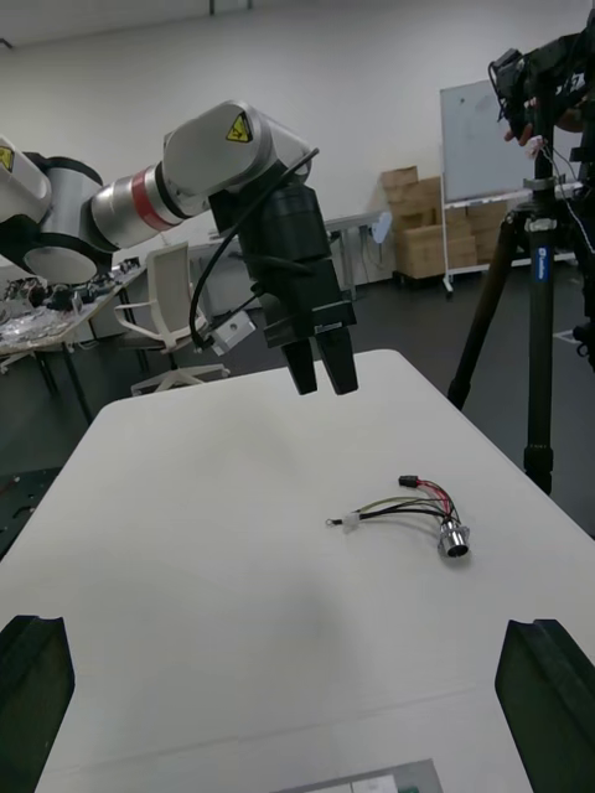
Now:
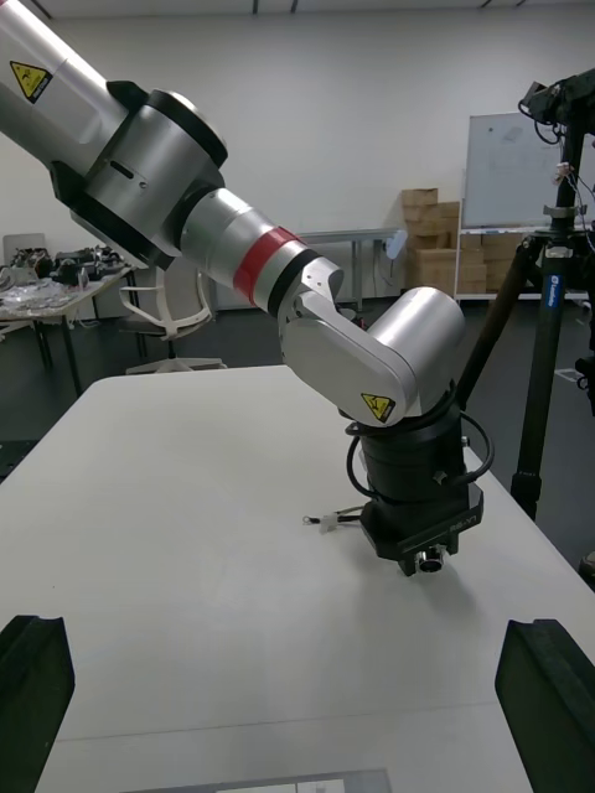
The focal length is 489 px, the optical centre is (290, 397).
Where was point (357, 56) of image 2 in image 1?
[319, 44]
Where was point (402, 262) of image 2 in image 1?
[390, 244]
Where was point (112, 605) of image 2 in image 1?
[153, 627]
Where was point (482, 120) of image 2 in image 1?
[453, 92]
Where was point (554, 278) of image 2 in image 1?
[541, 250]
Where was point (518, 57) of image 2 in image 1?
[481, 23]
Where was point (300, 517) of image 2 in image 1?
[322, 520]
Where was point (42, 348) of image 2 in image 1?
[46, 376]
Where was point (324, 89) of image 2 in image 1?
[290, 82]
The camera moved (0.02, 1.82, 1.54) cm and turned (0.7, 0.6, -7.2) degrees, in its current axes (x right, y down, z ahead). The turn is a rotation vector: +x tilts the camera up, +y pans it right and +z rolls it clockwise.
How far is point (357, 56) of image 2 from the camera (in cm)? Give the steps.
Match in image 1: (319, 44)
Lens distortion: too large to triangulate
Depth by eye ≈ 432.3 cm
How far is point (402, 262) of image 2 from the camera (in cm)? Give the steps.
Match in image 1: (390, 244)
Lens distortion: small
Without the rotation = (390, 244) rotated by (-0.7, -0.6, 7.2) degrees = (402, 264)
Shift in y = 264 - 262 = 2 px, too small to triangulate
Depth by eye ≈ 491.9 cm
